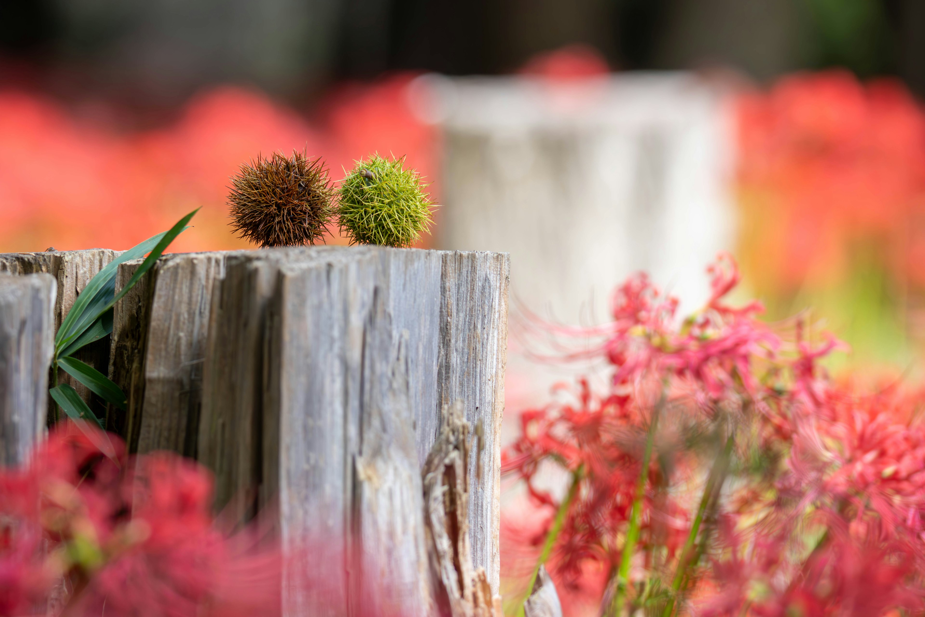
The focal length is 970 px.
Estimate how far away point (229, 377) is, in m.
0.498
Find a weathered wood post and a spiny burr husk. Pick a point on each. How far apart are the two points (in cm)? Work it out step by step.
Weathered wood post: at (165, 349), depth ≈ 51.9 cm
Spiny burr husk: at (281, 200), depth ≈ 55.1 cm
Offset across the image ≈ 10.0 cm
Depth offset = 55.1 - 51.9 = 3.2 cm
Distance = sqrt(offset across the image^2 + depth offset^2) = sqrt(10.0^2 + 3.2^2) = 10.5 cm
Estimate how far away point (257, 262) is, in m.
0.482
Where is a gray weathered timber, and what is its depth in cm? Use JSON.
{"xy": [353, 399], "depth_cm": 50.6}
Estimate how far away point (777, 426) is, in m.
0.645
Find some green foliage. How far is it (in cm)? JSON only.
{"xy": [99, 325], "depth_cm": 56.0}
